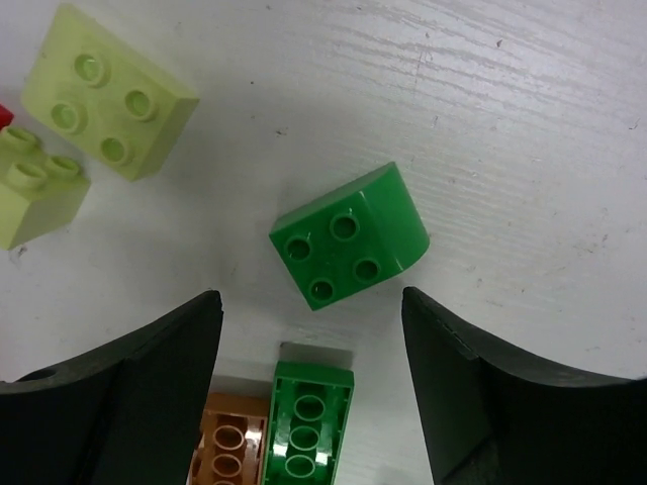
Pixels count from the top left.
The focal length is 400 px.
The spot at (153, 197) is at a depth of 14.5 cm.
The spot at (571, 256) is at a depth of 14.9 cm.
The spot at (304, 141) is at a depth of 13.7 cm.
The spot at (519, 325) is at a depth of 15.9 cm.
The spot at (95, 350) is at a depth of 9.1 cm.
